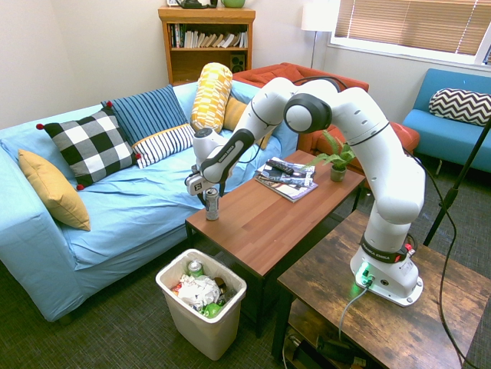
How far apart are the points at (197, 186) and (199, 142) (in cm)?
19.7
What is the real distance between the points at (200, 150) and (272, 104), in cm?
34.8
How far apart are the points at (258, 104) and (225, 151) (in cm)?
18.0
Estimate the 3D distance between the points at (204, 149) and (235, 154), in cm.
17.3
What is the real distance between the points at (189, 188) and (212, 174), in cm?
19.9
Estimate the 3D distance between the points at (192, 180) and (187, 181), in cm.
1.9
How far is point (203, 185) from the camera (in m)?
1.206
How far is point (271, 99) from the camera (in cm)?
84.3
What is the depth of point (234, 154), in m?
0.956
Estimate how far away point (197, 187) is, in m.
1.193
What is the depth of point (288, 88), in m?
0.827
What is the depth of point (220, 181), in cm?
103.0
